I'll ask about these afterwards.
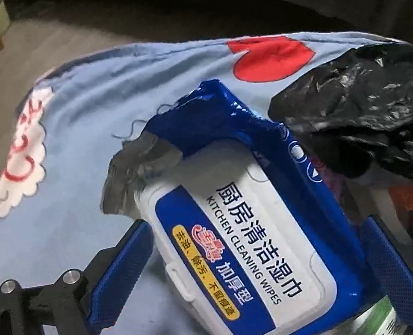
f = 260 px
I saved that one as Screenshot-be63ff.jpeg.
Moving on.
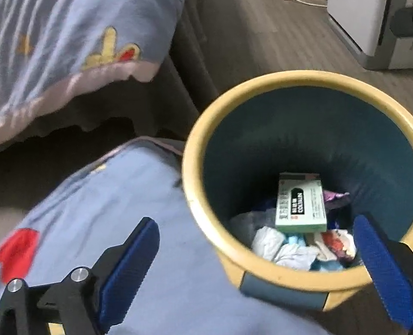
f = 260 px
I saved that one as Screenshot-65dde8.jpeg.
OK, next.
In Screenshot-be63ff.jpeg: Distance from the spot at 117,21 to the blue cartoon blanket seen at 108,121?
It's about 682mm.

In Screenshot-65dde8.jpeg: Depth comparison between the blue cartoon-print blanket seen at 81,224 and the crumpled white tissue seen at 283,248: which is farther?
My answer is the crumpled white tissue.

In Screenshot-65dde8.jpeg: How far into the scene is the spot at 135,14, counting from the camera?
About 233mm.

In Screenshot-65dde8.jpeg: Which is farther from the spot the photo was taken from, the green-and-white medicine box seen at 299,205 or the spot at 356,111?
The green-and-white medicine box seen at 299,205 is more distant.

